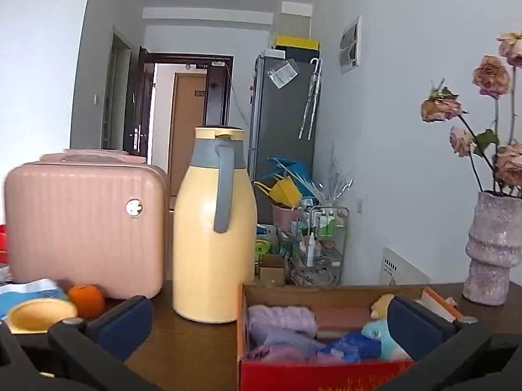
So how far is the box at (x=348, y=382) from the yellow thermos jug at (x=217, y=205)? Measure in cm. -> 29.4
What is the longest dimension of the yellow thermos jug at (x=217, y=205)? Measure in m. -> 0.309
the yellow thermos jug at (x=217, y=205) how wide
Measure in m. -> 0.131
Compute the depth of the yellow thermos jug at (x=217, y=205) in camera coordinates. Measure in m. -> 0.519
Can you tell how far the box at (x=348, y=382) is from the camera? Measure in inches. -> 14.6
